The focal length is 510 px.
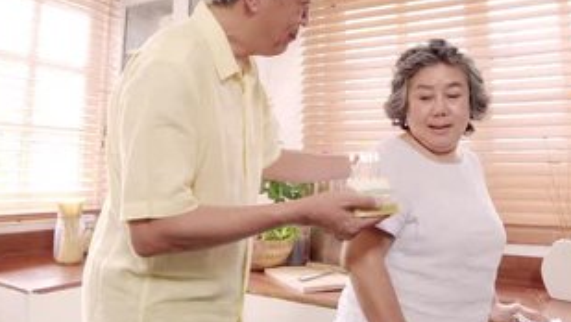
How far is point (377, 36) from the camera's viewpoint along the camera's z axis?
2.28 meters

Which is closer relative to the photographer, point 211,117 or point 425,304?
point 211,117

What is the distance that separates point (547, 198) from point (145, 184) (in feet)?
5.31

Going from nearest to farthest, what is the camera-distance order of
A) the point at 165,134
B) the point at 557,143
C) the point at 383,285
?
the point at 165,134 → the point at 383,285 → the point at 557,143

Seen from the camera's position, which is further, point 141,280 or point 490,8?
point 490,8

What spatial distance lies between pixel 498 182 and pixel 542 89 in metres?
0.39

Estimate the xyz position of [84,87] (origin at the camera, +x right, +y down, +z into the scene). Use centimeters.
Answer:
(-108, -40, 273)

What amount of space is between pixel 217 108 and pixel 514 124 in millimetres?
1438

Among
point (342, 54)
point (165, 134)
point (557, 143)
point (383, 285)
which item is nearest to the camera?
point (165, 134)

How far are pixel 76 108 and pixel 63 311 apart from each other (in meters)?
1.17

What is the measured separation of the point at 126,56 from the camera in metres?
2.90

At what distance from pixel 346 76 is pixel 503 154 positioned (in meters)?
0.79

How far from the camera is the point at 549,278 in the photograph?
5.69ft

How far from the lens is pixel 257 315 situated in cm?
187

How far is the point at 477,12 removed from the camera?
2.02 metres

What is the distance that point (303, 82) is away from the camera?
251cm

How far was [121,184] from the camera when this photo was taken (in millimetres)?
937

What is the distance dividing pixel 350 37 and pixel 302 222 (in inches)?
65.1

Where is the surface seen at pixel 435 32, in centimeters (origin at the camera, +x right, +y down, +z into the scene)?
(65, -56, 213)

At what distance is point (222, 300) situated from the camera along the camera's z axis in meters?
1.00

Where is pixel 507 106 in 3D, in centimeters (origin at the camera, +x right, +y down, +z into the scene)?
(88, -22, 196)

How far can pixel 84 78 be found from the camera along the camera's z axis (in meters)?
2.73
